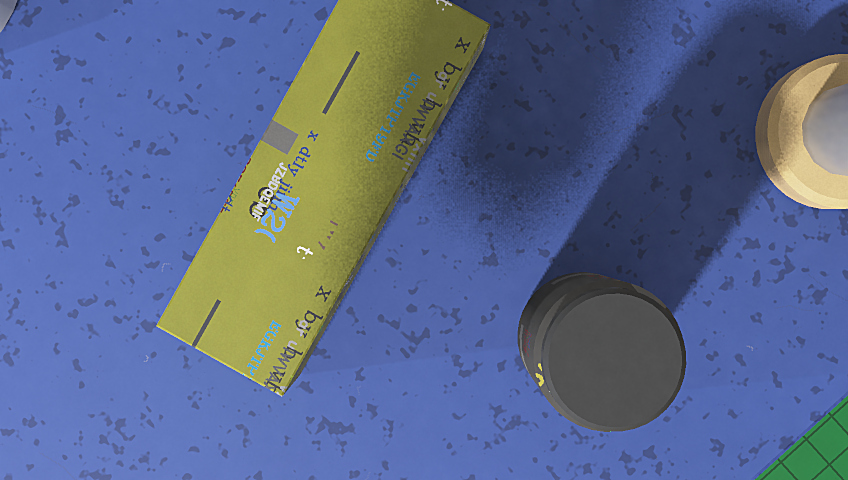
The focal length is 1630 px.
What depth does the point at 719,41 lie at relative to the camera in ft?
2.502

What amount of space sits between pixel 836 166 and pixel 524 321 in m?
0.152

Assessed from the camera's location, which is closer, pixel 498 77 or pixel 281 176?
pixel 281 176

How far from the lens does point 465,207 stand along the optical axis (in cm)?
76.3

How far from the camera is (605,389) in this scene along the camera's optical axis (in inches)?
24.65

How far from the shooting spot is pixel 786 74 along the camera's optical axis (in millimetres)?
757

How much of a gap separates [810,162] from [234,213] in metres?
0.259

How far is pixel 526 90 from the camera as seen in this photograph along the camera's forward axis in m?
0.763

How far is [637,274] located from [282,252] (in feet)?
0.610

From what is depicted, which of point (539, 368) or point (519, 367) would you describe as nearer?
point (539, 368)

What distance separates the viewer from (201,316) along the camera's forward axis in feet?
2.188

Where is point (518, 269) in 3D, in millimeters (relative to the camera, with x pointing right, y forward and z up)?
(44, 764, -14)

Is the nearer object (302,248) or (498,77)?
(302,248)

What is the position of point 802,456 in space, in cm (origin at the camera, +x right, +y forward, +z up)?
(36.4, 156.2, -20.8)

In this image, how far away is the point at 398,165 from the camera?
0.666 m

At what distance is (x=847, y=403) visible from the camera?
1562 mm

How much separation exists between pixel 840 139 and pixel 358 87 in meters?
0.198

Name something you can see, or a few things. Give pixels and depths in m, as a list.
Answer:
- box [323,184]: 0.666 m
